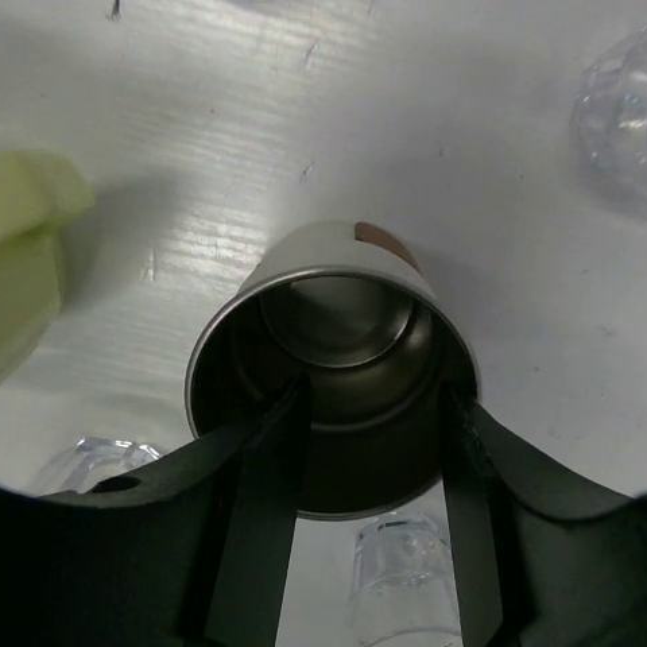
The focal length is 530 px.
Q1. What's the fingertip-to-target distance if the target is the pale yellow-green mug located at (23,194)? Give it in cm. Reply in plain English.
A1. The distance separating the pale yellow-green mug located at (23,194) from the fingertips is 9.3 centimeters.

